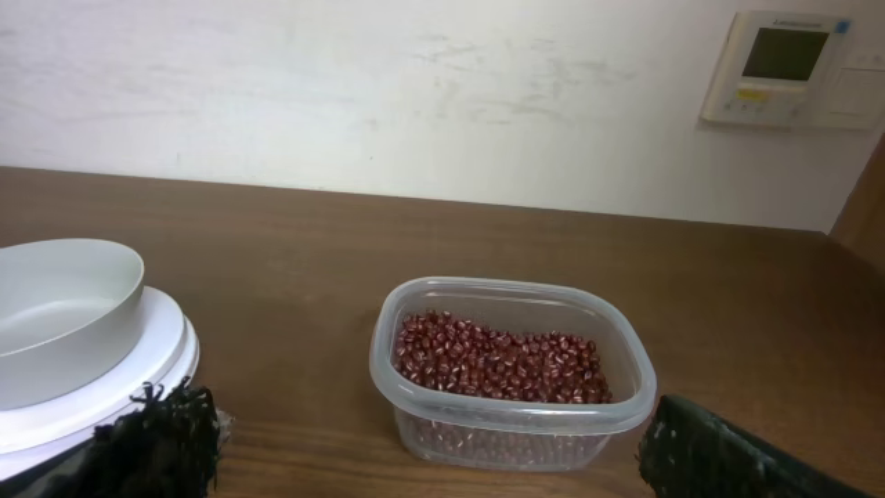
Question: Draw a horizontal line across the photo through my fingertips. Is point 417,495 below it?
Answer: yes

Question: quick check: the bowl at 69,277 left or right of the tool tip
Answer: left

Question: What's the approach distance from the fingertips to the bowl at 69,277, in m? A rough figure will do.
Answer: 0.19

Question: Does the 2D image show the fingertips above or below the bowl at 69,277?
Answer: below

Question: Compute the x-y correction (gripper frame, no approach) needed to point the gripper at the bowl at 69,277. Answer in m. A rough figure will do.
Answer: 0.25 left; 0.07 down

